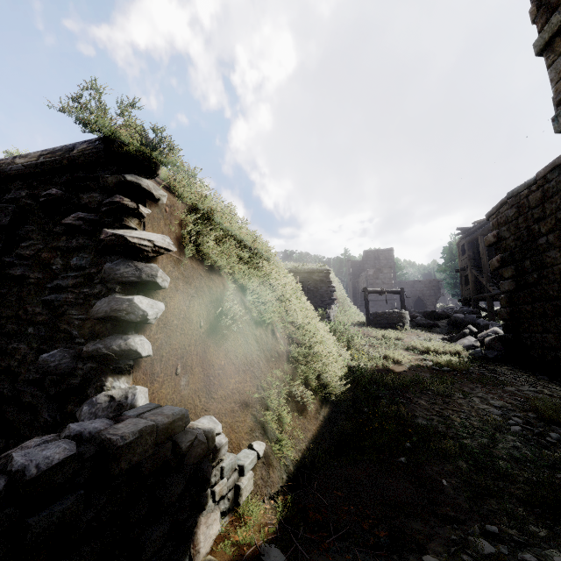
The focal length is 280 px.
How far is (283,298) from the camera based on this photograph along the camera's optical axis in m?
4.30

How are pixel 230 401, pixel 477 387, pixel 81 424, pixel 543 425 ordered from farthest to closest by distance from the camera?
pixel 477 387 → pixel 543 425 → pixel 230 401 → pixel 81 424

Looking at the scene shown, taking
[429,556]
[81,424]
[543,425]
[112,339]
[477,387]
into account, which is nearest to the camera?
[81,424]

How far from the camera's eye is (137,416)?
4.63 ft

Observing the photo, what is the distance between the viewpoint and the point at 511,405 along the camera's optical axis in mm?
5250

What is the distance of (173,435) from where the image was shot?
1438mm

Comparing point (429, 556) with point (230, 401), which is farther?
point (230, 401)

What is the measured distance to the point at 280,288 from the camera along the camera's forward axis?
4.43 metres

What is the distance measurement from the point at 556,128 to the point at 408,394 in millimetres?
5658

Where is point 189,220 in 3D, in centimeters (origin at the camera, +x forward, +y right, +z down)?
(291, -94, -62)

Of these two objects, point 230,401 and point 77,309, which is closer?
point 77,309

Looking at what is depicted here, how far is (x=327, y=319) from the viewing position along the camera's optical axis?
12875mm

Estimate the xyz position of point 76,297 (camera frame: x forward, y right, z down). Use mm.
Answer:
(2066, -1501, 126)

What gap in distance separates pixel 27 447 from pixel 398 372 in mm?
6928

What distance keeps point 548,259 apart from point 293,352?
7713 mm

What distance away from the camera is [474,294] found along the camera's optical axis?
77.5 ft

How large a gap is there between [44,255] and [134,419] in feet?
6.04

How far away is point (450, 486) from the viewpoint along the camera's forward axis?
2791mm

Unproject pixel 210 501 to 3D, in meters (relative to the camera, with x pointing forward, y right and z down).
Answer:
(1.82, -0.45, 1.44)

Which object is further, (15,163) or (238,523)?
(15,163)

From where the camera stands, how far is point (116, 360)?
1730 millimetres

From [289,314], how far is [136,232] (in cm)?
286

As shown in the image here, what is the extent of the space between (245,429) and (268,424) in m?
0.32
